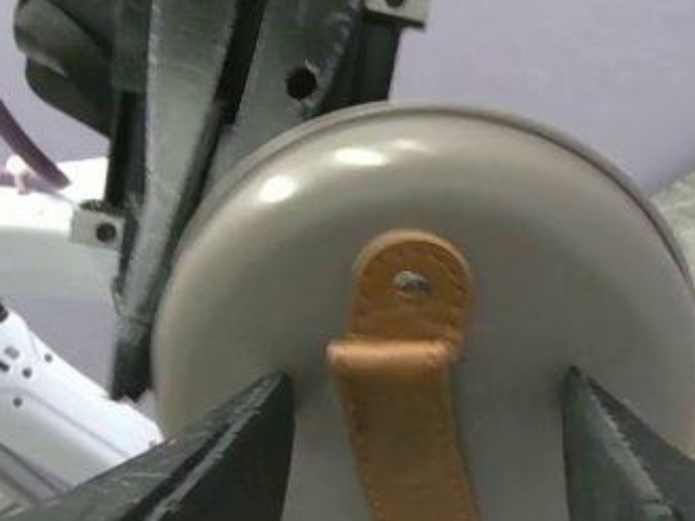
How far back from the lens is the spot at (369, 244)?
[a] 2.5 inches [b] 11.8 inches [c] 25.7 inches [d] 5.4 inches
d
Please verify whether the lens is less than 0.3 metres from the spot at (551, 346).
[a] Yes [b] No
a
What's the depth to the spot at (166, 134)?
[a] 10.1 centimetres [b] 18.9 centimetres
b
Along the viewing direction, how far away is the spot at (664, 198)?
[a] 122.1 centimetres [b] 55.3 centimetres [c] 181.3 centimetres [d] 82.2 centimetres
d
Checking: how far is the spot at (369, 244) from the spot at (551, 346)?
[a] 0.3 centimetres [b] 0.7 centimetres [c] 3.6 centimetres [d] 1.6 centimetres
c
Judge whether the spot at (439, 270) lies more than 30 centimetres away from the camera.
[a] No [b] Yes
a
